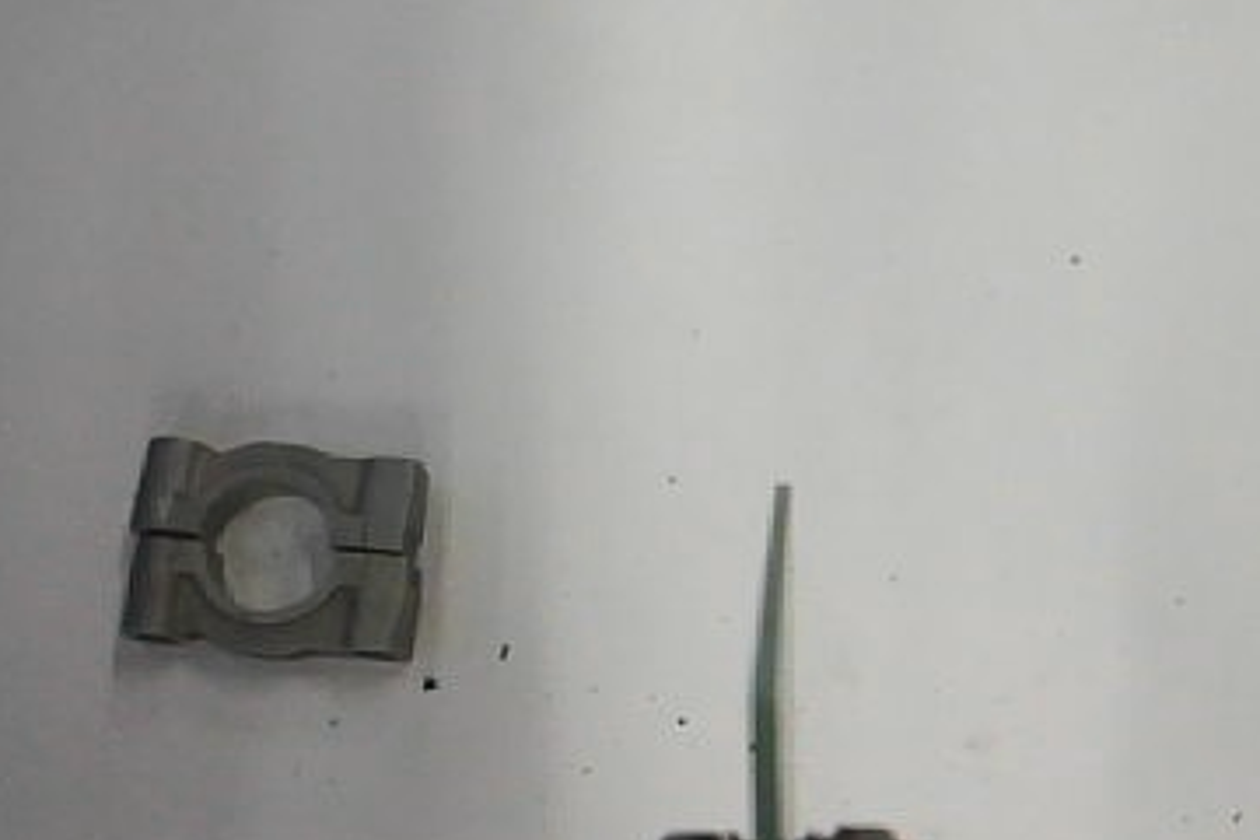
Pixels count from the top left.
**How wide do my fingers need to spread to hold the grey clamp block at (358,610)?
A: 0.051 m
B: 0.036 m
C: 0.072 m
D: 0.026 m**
A

